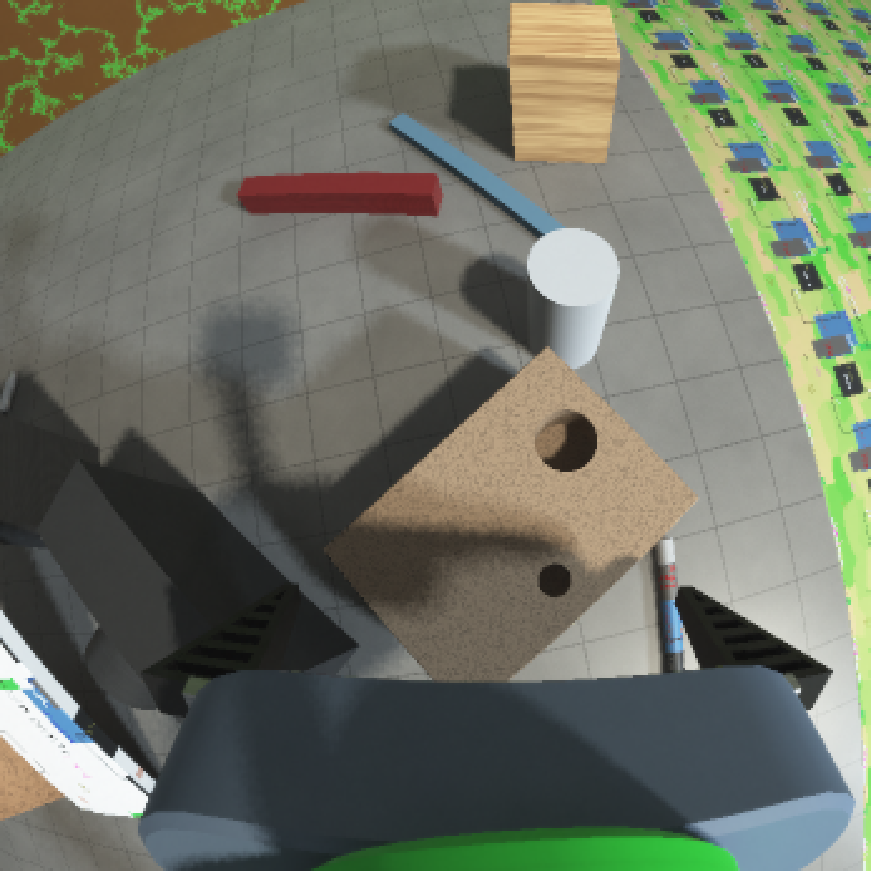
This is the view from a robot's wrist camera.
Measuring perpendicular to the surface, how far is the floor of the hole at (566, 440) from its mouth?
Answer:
2.0 cm.
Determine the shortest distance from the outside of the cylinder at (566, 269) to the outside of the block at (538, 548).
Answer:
1.2 cm.
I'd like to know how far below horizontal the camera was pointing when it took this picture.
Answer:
74 deg.
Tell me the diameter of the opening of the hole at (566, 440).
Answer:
2.2 cm.
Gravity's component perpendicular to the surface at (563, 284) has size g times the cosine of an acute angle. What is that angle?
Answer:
0 deg.
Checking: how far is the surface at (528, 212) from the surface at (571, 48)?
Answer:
8.7 cm.
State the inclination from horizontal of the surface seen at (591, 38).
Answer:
0 deg.
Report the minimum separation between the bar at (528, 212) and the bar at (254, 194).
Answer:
1.5 cm.
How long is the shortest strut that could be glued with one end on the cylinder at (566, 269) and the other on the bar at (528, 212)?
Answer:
2.5 cm.
